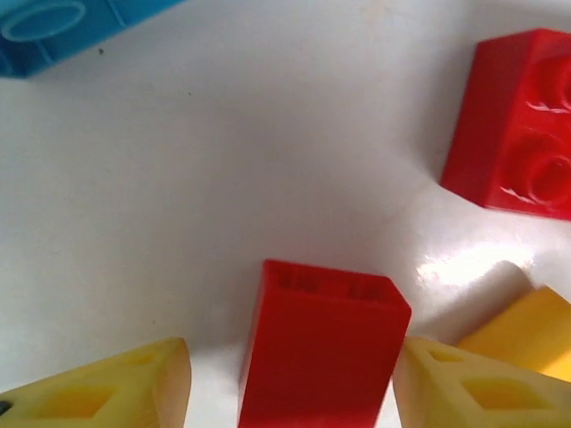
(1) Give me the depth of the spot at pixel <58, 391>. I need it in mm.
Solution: Depth: 69 millimeters.
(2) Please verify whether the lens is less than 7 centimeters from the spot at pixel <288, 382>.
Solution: No.
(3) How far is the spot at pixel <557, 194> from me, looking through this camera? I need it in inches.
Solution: The spot at pixel <557, 194> sits about 2.8 inches away.
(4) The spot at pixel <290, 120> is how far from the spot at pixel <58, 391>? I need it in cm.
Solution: ~6.7 centimeters
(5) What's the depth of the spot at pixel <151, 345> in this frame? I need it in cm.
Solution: 8.6 centimeters.
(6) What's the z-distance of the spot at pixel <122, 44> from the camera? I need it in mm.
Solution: 78 millimeters or so.
